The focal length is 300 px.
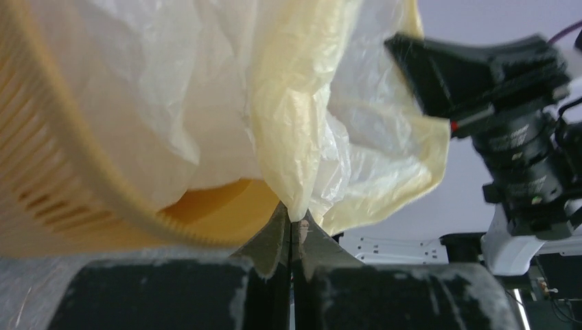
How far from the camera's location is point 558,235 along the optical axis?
0.301m

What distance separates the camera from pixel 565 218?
288 millimetres

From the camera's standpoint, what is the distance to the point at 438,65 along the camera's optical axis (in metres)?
0.247

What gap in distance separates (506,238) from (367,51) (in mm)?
342

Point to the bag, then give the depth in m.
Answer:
[295,124], 0.121 m

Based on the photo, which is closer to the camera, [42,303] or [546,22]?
[42,303]

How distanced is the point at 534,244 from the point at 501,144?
246mm

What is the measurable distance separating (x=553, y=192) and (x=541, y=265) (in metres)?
0.671

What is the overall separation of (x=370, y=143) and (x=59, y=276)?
0.351 m

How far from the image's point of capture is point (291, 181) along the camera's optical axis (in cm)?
12.0

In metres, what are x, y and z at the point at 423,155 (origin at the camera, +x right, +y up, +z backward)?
(0.108, 0.009, -0.248)

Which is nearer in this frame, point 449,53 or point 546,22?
point 449,53

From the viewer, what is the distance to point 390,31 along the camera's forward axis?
0.254m

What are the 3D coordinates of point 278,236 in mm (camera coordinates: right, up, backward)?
(-6, -22, -94)

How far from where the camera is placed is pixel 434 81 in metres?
0.253

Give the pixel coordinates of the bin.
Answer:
(82, 179)

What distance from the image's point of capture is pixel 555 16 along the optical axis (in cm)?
54.5

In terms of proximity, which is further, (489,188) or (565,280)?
(565,280)

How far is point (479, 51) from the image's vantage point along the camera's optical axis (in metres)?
0.242
